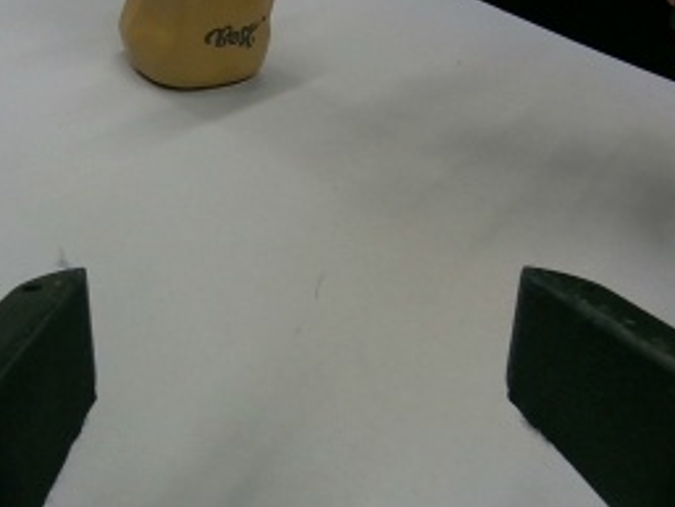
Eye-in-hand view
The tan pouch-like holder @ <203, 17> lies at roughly 28.4 centimetres from the camera.
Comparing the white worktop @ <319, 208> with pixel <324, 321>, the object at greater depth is the white worktop @ <319, 208>.
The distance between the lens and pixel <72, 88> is 28.3 centimetres.
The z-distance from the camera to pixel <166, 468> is 15.8 centimetres.
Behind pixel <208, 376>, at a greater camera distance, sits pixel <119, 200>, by 4.8 centimetres.
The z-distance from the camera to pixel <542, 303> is 9.3 centimetres.
